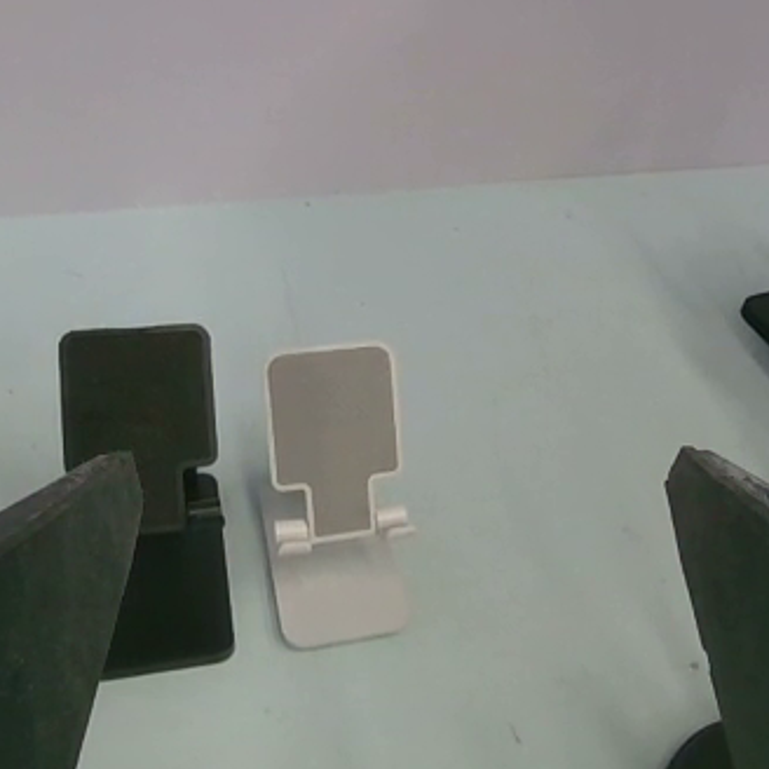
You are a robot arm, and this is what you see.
> If the robot was trying to centre the black mount at x=139, y=390, did its aim overshoot to the left?
no
> If the photo were rotated 360 degrees, which side would the black mount at x=139, y=390 end up on, left or right?
left
